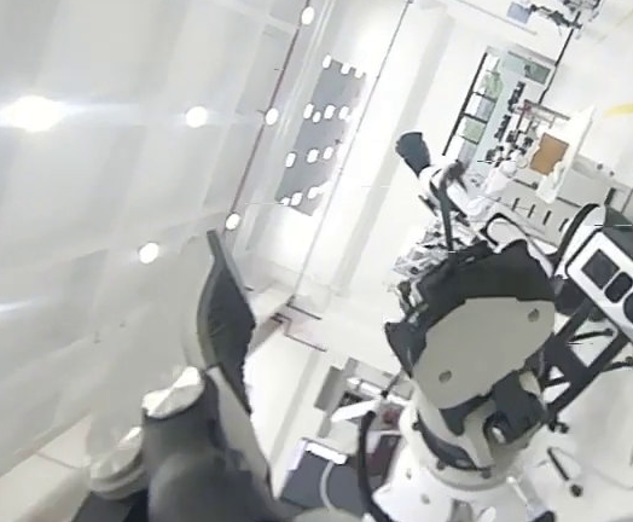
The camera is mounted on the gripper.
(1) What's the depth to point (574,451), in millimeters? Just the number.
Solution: 2563
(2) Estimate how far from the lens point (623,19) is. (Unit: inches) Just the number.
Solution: 198.7
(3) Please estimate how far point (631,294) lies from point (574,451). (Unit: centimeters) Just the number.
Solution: 273.9
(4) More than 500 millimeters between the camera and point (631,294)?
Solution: No.
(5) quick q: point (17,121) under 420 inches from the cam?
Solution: Yes.
